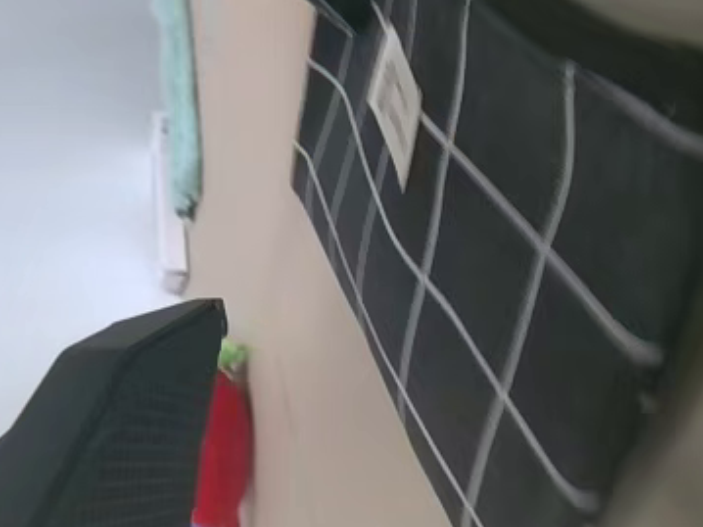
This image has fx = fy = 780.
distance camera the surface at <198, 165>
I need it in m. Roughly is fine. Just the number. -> 0.71
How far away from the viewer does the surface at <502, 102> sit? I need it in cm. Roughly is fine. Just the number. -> 16
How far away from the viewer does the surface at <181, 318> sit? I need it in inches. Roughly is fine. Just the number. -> 3
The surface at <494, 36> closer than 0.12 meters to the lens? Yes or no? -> No.
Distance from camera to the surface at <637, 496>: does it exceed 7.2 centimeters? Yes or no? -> Yes.
